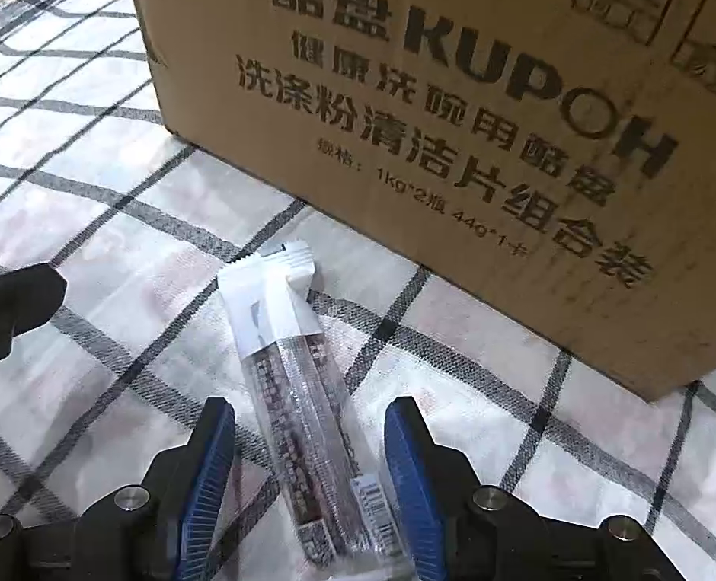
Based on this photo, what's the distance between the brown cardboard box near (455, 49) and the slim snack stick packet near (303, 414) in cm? Approximately 10.0cm.
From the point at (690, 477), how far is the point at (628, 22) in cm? It comes to 16.0cm.
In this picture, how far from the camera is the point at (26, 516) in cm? About 10.8cm from the camera.
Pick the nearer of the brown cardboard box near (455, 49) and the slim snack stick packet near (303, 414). Should be the brown cardboard box.
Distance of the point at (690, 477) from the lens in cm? 13.7cm from the camera.
